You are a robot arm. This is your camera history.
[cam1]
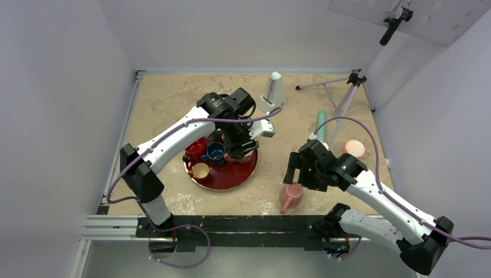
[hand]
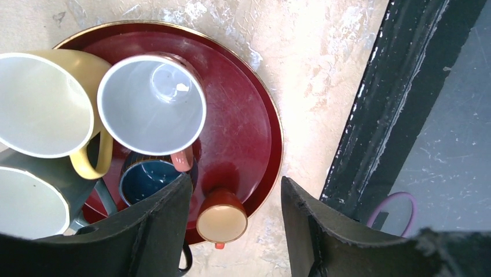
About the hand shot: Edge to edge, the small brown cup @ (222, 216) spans 0.07 meters.
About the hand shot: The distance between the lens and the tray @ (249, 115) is 0.31 meters.
